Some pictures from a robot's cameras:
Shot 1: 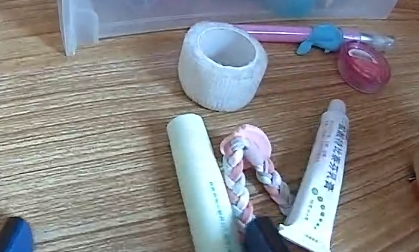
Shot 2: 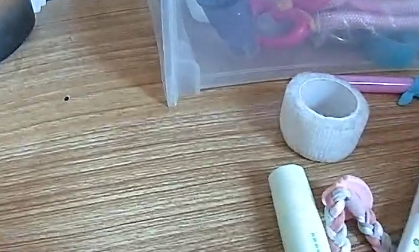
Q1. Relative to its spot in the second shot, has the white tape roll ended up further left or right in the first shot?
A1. Left

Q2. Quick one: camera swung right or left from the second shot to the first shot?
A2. Right

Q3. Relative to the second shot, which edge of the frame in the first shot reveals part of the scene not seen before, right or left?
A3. Right

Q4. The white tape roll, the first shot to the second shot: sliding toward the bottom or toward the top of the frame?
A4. Toward the bottom

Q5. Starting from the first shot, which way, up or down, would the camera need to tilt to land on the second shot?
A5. Up

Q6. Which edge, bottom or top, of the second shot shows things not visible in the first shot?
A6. Top

